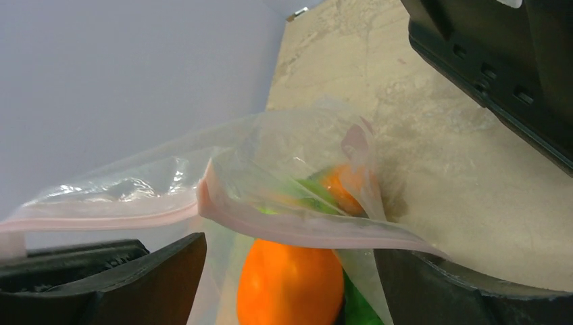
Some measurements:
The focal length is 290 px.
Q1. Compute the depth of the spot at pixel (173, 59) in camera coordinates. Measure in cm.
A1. ~47.9 cm

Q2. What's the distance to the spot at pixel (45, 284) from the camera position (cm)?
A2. ~9.5 cm

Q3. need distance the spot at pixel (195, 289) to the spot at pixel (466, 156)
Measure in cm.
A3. ~26.0 cm

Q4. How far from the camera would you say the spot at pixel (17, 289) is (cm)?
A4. ~9.0 cm

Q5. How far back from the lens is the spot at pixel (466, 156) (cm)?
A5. ~27.4 cm

